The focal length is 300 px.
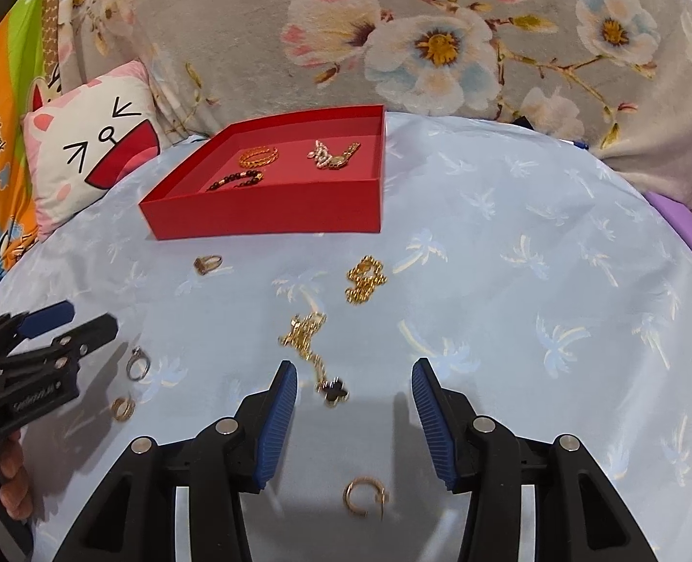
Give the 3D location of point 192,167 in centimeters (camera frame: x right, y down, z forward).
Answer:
(-19.6, -14.6, 32.8)

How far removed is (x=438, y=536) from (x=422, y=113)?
0.557 meters

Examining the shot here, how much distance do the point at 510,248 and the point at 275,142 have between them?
1.218ft

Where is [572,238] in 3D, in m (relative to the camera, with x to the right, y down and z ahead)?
(0.213, -0.043, 0.222)

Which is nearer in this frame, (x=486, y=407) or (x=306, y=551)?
(x=306, y=551)

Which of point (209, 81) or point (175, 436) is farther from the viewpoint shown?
point (209, 81)

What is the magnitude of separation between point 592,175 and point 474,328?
1.149 ft

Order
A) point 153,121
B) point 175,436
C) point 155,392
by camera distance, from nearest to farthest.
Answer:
point 175,436 → point 155,392 → point 153,121

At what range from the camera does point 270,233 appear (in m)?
0.255

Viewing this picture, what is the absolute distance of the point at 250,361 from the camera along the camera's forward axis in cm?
16.0

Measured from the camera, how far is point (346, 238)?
0.241 meters

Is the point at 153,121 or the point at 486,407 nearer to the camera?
the point at 486,407

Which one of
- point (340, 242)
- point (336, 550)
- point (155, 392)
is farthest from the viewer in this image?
point (340, 242)

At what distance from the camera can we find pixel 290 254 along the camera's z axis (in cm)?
23.1

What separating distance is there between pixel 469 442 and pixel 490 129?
17.77 inches

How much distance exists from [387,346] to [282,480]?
0.090 m

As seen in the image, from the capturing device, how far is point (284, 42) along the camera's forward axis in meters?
0.394

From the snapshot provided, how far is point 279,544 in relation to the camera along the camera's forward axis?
86 mm

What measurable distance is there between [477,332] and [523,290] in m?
0.057

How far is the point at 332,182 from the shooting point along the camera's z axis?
0.213 meters

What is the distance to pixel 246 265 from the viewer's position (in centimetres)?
22.7

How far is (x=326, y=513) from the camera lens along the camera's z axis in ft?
0.320

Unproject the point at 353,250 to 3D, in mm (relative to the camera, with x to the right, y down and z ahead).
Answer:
(5, -23, 228)
